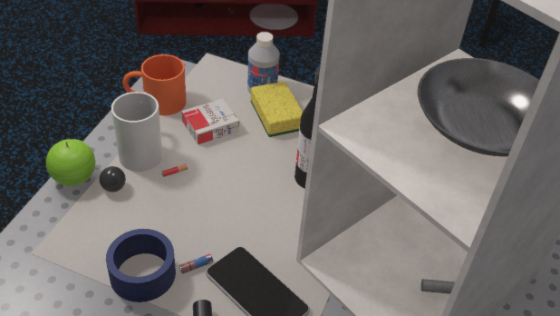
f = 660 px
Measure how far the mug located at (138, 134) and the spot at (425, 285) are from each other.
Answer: Approximately 51.1 cm
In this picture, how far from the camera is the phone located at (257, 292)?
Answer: Approximately 97.8 cm
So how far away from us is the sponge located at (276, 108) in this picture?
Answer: Approximately 123.0 cm
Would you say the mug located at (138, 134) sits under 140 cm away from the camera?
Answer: Yes
